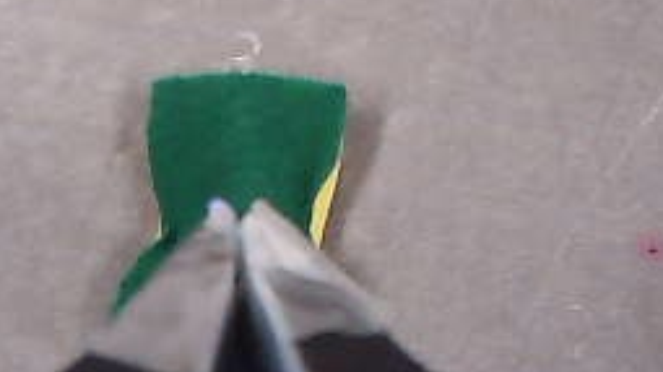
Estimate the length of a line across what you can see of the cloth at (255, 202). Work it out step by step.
Real size ≈ 6.0 cm
Edges: (151, 184), (331, 215)
Size in the image = √((331 − 151)² + (215 − 184)²) = 183 px
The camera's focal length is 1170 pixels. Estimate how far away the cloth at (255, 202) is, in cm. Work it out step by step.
Distance = focal length × real size ÷ size in the image = 1170 × 6.0 ÷ 183 = 38.4 cm
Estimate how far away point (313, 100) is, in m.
0.389
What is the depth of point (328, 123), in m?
0.388
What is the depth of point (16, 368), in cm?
37.1
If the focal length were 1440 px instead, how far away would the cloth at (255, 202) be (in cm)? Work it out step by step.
Distance = focal length × real size ÷ size in the image = 1440 × 6.0 ÷ 183 = 47.2 cm
